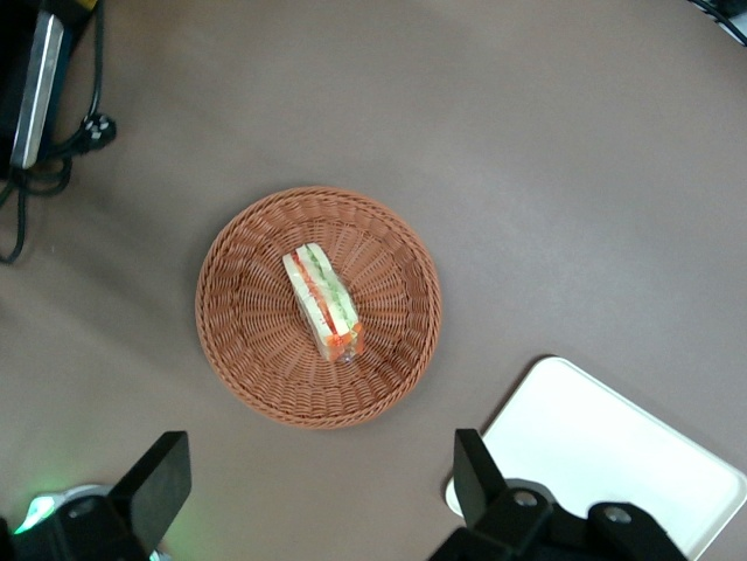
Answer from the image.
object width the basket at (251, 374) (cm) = 29
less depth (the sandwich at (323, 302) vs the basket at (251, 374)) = sandwich
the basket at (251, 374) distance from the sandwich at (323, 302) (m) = 0.16
